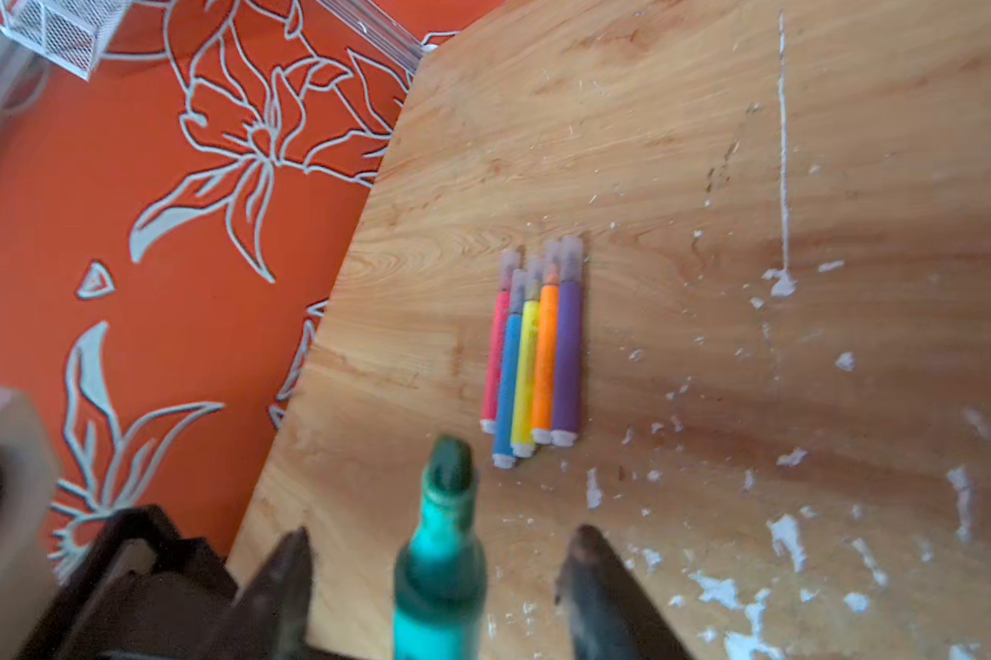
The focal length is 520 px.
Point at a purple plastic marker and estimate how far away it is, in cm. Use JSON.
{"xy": [570, 291], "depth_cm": 35.2}
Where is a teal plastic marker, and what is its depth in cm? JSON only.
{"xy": [440, 564], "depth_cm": 7.8}
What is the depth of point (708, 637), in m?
0.221
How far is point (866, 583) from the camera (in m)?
0.190
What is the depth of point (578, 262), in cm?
36.3
